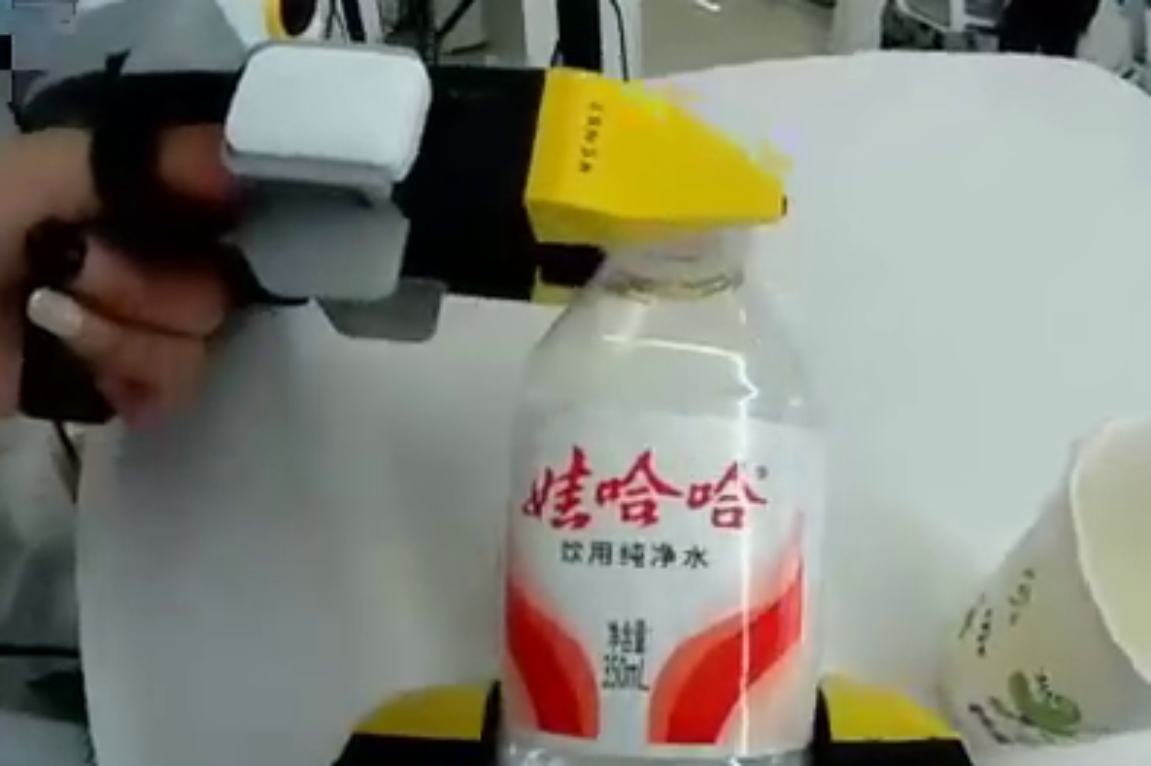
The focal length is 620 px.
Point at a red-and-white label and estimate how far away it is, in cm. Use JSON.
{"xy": [662, 528], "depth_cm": 7.9}
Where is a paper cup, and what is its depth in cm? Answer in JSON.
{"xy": [1134, 616], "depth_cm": 8.1}
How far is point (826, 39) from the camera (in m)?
2.694
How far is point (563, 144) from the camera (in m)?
0.101
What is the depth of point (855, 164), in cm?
32.0
